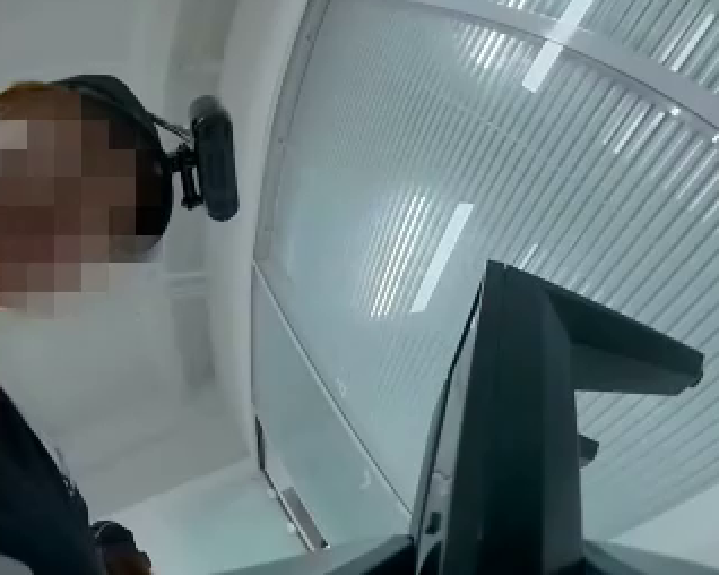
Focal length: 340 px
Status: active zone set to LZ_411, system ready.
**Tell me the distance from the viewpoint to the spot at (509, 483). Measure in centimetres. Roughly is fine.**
8 cm

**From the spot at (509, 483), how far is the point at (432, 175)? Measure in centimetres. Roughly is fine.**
66 cm

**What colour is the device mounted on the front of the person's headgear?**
The device on the headgear is black.

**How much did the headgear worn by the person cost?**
Can't tell from the photo.

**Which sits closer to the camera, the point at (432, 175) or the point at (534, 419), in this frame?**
the point at (534, 419)

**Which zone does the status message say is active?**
LZ_411

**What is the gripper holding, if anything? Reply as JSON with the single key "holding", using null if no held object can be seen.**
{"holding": null}

